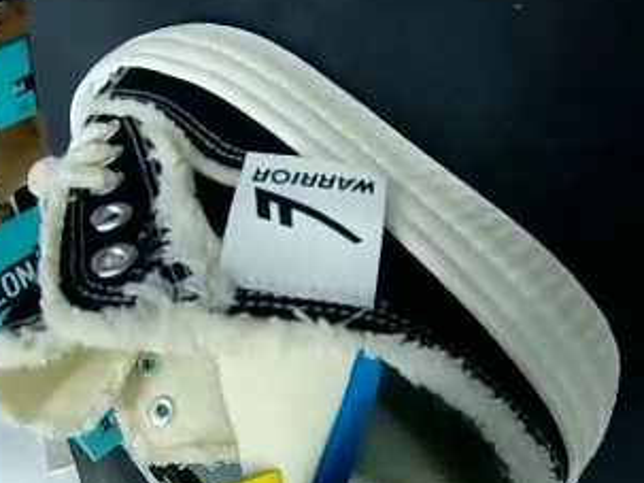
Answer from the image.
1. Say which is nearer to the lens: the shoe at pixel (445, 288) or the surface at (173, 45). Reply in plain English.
For the shoe at pixel (445, 288) versus the surface at (173, 45), closer to the camera is the shoe at pixel (445, 288).
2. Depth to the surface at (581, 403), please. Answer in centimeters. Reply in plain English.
The z-distance from the camera to the surface at (581, 403) is 9 centimeters.
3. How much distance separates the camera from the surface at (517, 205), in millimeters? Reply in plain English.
Relative to the camera, the surface at (517, 205) sits at a depth of 114 millimeters.
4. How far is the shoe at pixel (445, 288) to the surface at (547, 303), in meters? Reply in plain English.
Going straight from the shoe at pixel (445, 288) to the surface at (547, 303) covers 0.03 meters.
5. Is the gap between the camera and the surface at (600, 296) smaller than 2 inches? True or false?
False.
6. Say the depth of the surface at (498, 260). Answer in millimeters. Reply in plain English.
The camera sees the surface at (498, 260) at a depth of 105 millimeters.
